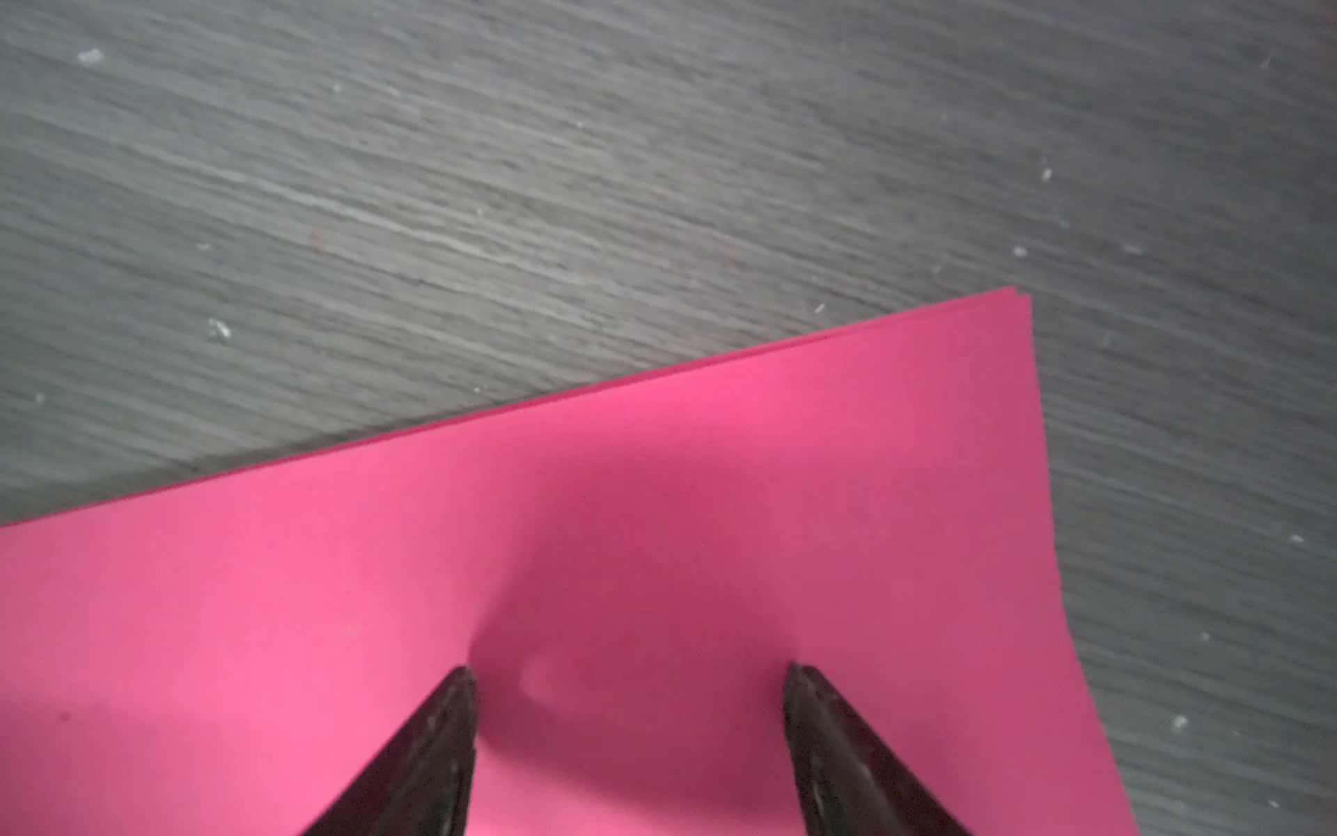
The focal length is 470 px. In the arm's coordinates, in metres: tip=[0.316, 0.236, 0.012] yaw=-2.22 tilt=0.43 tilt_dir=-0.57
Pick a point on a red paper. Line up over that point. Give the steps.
Red paper: at (652, 535)
Where the gripper would land: (647, 689)
Offset right in the image ≈ 0.001 m
Offset up in the image ≈ 0.031 m
Image right, in the arm's axes = (cos(yaw), sin(yaw)) = (cos(-2.22), sin(-2.22)) = (-0.605, -0.797)
Image up, in the arm's axes = (-sin(yaw), cos(yaw)) = (0.797, -0.605)
Move = offset right × image right + offset up × image up = 0.001 × (-0.605, -0.797) + 0.031 × (0.797, -0.605) = (0.024, -0.020) m
Target = tip + move = (0.316, 0.236) + (0.024, -0.020) = (0.340, 0.216) m
Length of the move = √(0.024² + (-0.020)²) = 0.031 m
Already lined up (within 0.02 m)? 0.031 ≥ 0.02, so no
